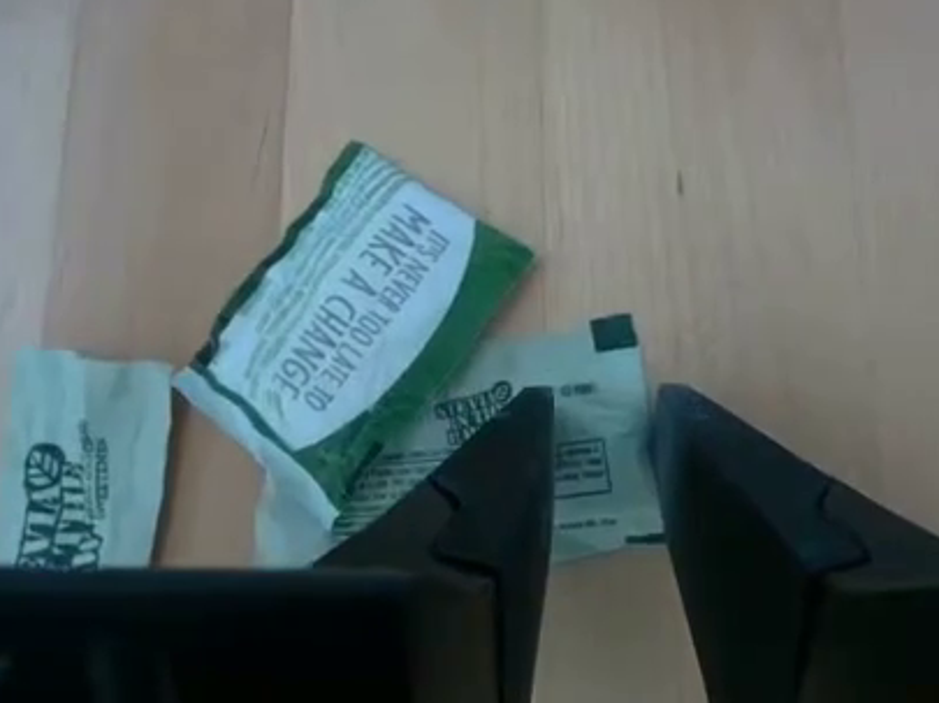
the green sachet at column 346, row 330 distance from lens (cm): 10.7
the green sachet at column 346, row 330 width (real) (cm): 4.7
